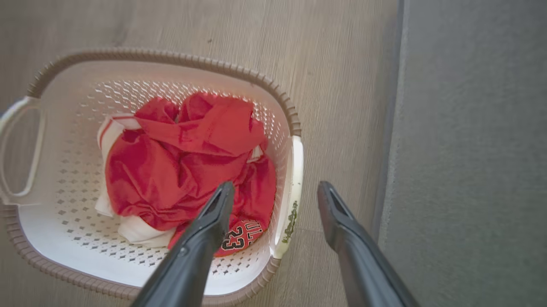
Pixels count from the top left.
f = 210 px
Quick one: depth of the spot at column 121, row 243? (in millimetres) Leave out the unit.

274

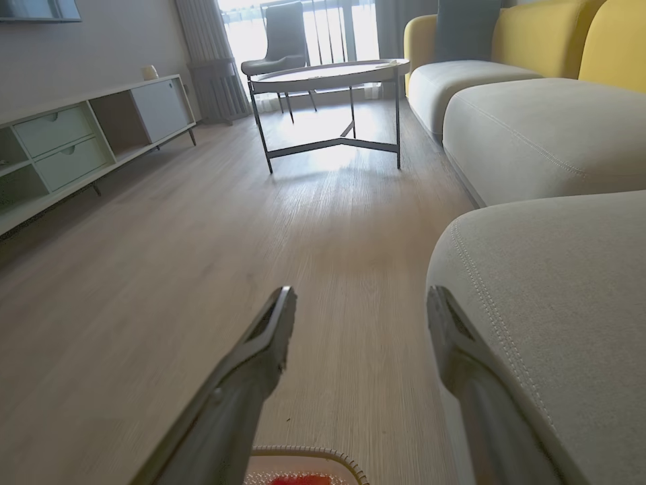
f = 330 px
Quick one: depth of the round metal-legged coffee table at pixel column 331, row 73? (in millimetres) Leave out the unit.

1612

